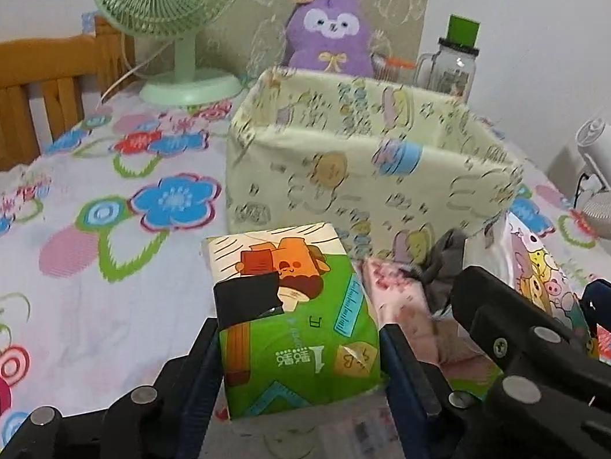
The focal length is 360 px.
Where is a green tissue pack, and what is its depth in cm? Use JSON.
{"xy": [294, 315], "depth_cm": 11.0}
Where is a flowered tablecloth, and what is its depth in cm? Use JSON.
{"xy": [76, 295], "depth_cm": 20.8}
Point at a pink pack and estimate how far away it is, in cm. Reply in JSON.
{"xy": [398, 313], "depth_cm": 20.5}
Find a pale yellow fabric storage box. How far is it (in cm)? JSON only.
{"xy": [372, 173], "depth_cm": 20.7}
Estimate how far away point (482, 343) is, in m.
0.083
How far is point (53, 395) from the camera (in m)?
0.150
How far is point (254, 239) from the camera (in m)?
0.131
